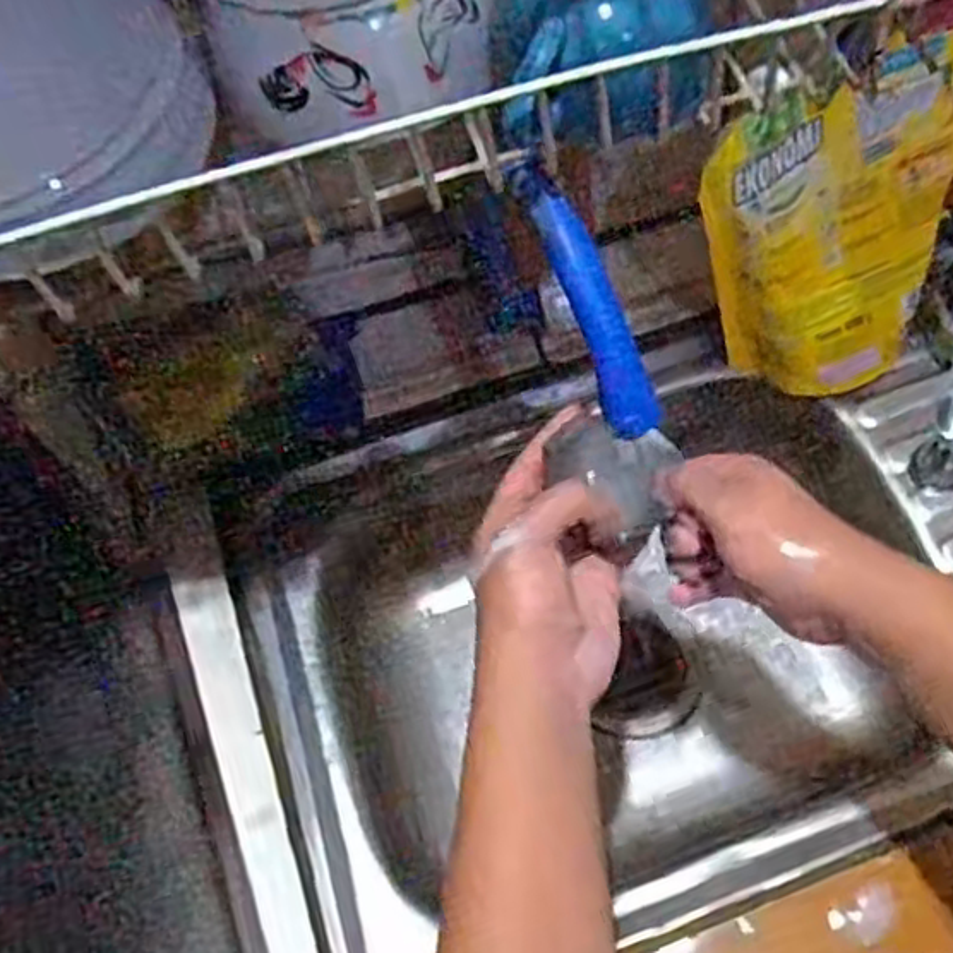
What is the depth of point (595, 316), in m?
0.456
